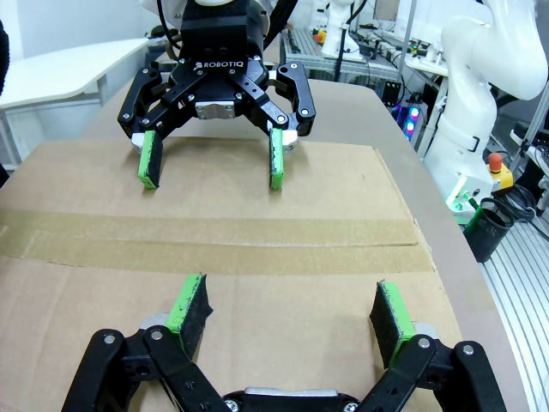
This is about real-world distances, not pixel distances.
Straight-line distance, pixel (x=540, y=239) to pixel (x=203, y=386)? Roughly is fine. 32 in
Where along the depth axis is pixel (x=503, y=250), counting from the camera? Roughly is fine. 20 in
At what distance from the camera does pixel (x=153, y=85) appear? Roughly is fine. 9 in
How far do you reckon pixel (x=130, y=109) is from pixel (x=396, y=95)? Roughly is fine. 64 in
pixel (x=396, y=95) or pixel (x=130, y=109) nearer to camera pixel (x=130, y=109)
From where this photo was taken, how far away is pixel (x=203, y=386)? Roughly is fine. 3 in
